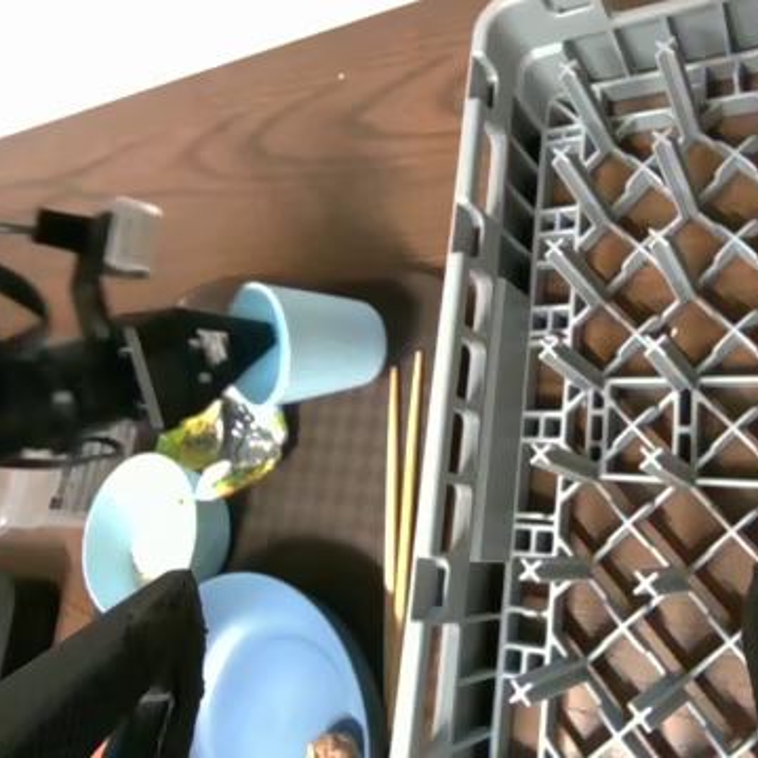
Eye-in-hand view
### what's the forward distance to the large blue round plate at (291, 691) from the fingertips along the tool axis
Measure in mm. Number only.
251

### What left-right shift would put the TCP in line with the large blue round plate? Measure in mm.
left by 127

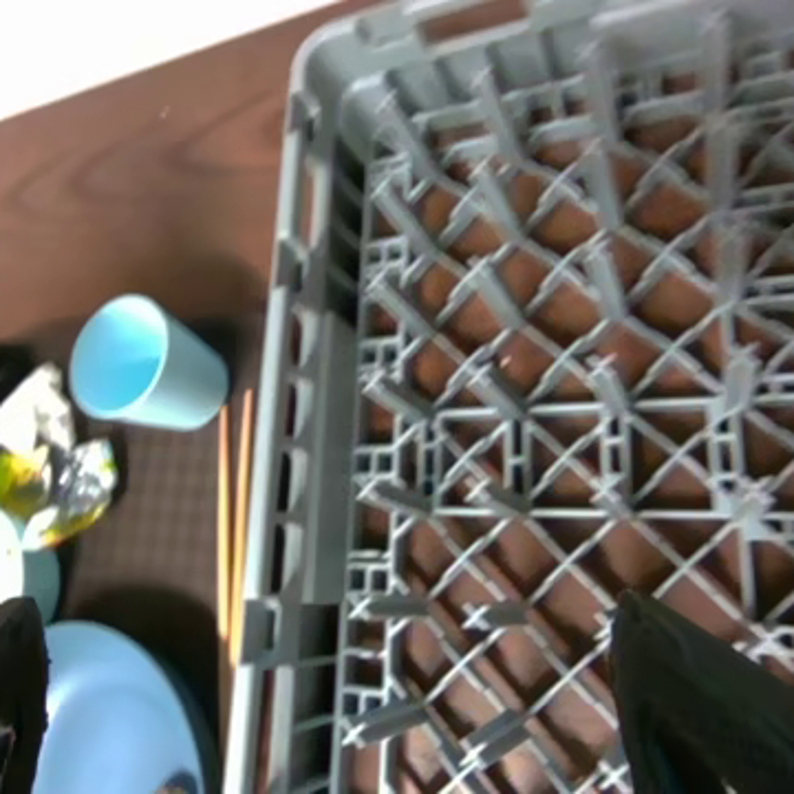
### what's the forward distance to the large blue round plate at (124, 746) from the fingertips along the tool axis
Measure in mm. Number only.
248

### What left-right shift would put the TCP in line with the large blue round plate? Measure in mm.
left by 136

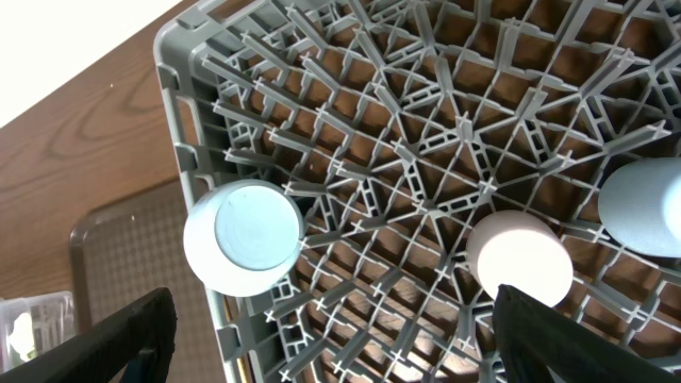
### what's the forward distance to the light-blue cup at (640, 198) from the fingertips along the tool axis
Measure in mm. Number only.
133

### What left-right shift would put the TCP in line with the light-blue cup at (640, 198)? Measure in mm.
right by 200

